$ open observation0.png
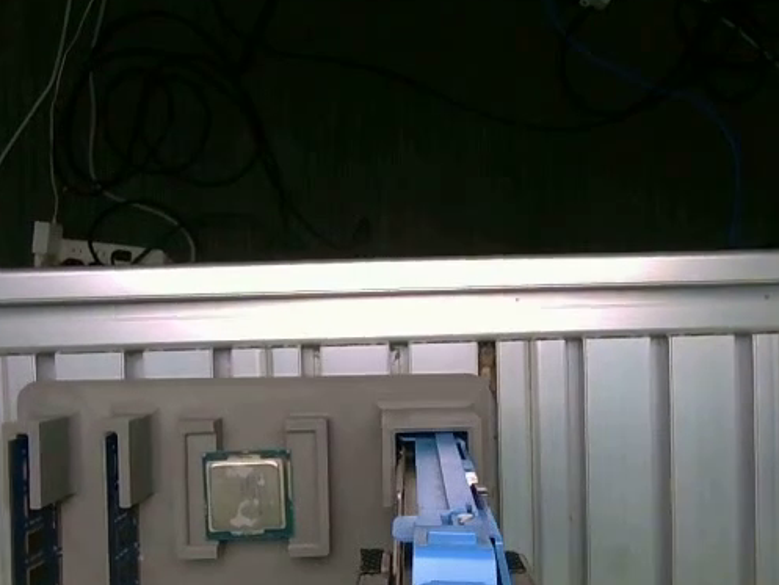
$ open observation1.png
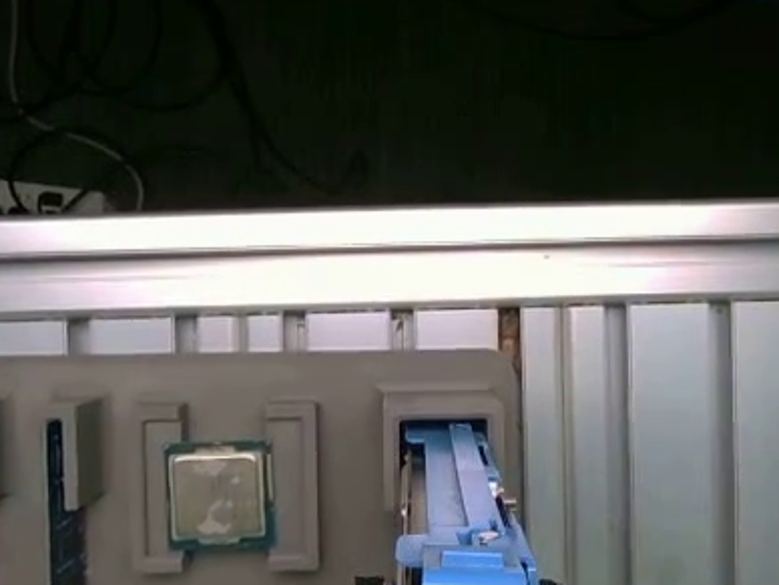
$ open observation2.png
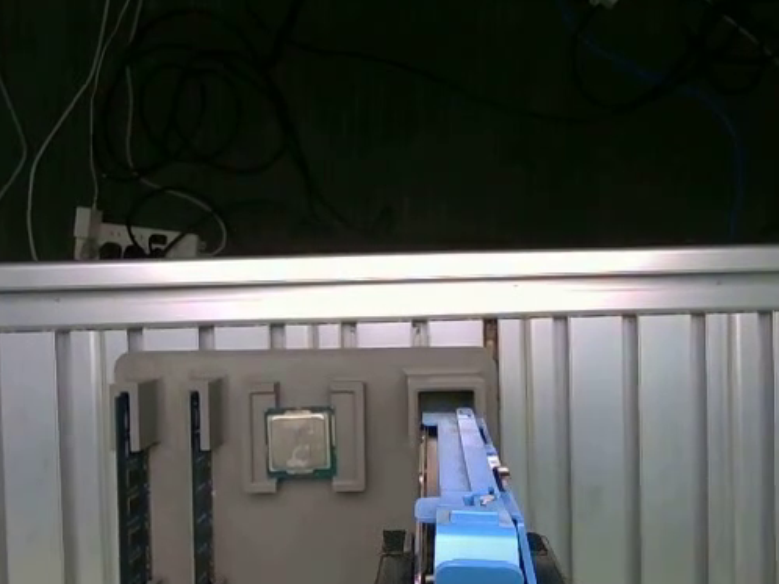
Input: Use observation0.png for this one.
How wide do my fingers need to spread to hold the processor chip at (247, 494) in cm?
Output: 3.6 cm
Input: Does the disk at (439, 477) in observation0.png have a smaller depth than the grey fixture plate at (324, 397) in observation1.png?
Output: yes
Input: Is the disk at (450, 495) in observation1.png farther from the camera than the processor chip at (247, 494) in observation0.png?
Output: no
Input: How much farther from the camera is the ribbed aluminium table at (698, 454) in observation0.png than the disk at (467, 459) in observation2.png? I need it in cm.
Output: 9.8 cm
